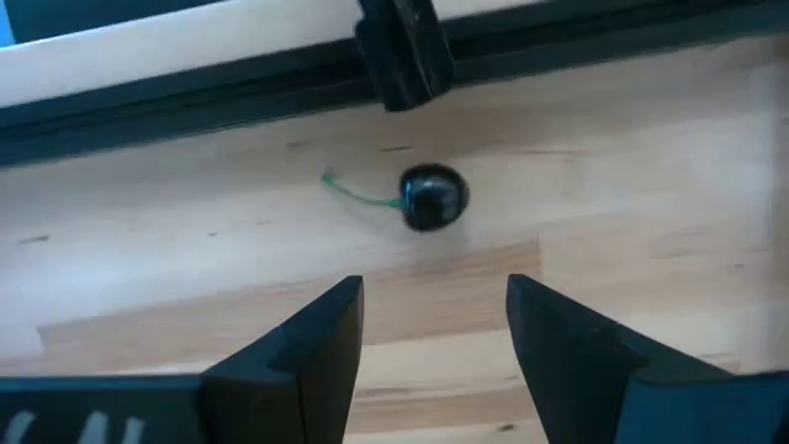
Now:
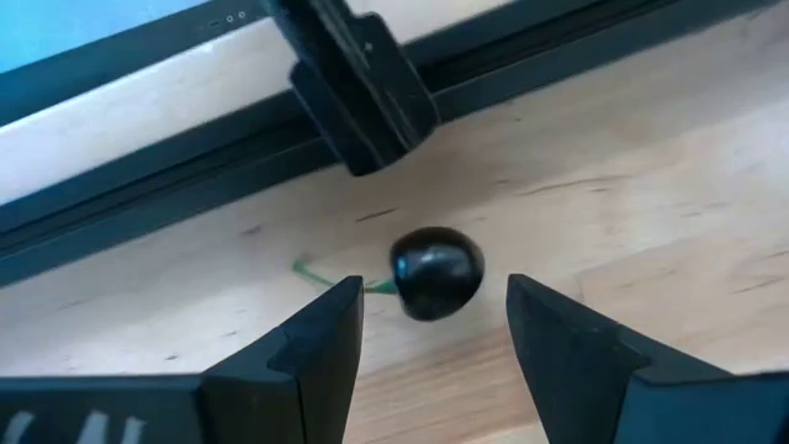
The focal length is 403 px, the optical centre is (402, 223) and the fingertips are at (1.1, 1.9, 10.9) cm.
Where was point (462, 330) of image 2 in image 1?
[443, 251]
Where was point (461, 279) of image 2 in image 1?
[450, 205]
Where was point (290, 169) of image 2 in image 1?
[334, 99]
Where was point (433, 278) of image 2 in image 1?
[428, 202]
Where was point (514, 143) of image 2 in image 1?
[511, 112]
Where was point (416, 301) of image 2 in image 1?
[414, 213]
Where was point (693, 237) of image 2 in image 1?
[632, 211]
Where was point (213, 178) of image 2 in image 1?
[271, 96]
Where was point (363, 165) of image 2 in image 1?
[396, 103]
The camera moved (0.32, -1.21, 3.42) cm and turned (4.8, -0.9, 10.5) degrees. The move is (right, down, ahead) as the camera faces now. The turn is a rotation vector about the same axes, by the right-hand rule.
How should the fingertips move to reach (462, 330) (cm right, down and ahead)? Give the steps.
In image 1: (443, 251)
Lens distortion: small
Corrected for the turn = (443, 251) rotated by (-4.8, 0.9, -10.5) degrees = (457, 276)
Disparity in y = 276 − 330 = -54 px
Pixels from centre = 276 − 223 = 53 px
Depth = (focal length × move down − pixels from centre × move ahead) ÷ disparity = (403 × (-1.21) − 53 × 3.42) ÷ (-54) = (-487.63 − 181.26) ÷ (-54) = -668.89 ÷ (-54) = 12.4 cm
Right of the camera = (x − centre x) × depth ÷ focal length = (462 − 402) × 12.4 ÷ 403 = 1.8 cm
Down from the camera = (y − centre y) × depth ÷ focal length = (330 − 223) × 12.4 ÷ 403 = 3.3 cm
From the fingertips = (right, down, depth) − fingertips = (1.8, 3.3, 12.4) − (1.1, 1.9, 10.9) = (0.7, 1.4, 1.5) cm
Would the fingertips close on that exact spot? no
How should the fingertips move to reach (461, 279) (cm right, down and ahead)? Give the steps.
In image 1: (450, 205)
Lens distortion: small
Corrected for the turn = (450, 205) rotated by (-4.8, 0.9, -10.5) degrees = (455, 230)
Disparity in y = 230 − 279 = -49 px
Pixels from centre = 230 − 223 = 7 px
Depth = (focal length × move down − pixels from centre × move ahead) ÷ disparity = (403 × (-1.21) − 7 × 3.42) ÷ (-49) = (-487.63 − 23.94) ÷ (-49) = -511.57 ÷ (-49) = 10.4 cm
Right of the camera = (x − centre x) × depth ÷ focal length = (461 − 402) × 10.4 ÷ 403 = 1.5 cm
Down from the camera = (y − centre y) × depth ÷ focal length = (279 − 223) × 10.4 ÷ 403 = 1.4 cm
From the fingertips = (right, down, depth) − fingertips = (1.5, 1.4, 10.4) − (1.1, 1.9, 10.9) = (0.4, -0.5, -0.5) cm
Would the fingertips close on that exact spot? yes
